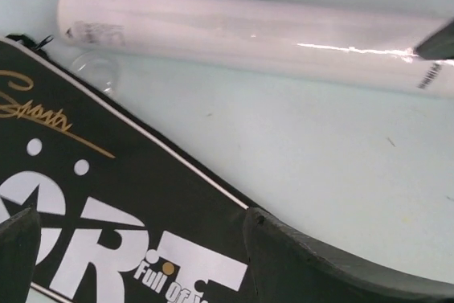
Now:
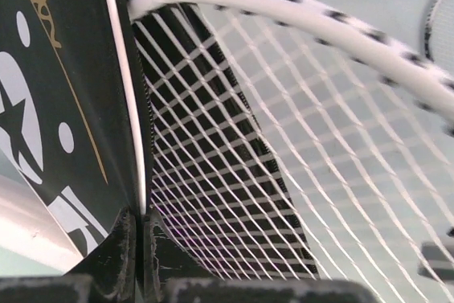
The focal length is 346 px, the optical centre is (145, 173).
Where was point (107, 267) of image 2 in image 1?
on the gripper
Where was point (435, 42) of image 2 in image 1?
out of view
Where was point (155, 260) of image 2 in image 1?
on the gripper
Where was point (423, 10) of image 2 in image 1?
out of view
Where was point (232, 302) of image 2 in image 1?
on the gripper
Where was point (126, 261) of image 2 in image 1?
on the gripper
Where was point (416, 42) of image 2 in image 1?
out of view
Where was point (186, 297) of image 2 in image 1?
on the gripper
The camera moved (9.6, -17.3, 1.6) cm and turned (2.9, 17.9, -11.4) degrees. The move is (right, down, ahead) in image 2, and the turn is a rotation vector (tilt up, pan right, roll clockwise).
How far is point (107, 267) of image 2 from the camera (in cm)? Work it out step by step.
Same point in image 1: it moves with the camera, so can't triangulate
Depth by eye ≈ 8.5 cm
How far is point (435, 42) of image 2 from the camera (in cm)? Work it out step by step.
Same point in image 1: out of view, so can't triangulate
Depth by eye ≈ 53.1 cm
